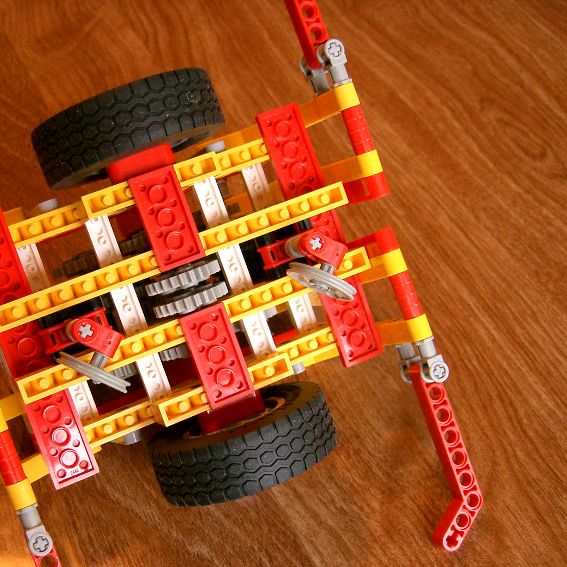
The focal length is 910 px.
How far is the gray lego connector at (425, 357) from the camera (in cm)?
32.8
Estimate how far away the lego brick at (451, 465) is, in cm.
32.2
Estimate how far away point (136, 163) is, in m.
0.302
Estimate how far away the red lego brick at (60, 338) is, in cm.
30.0
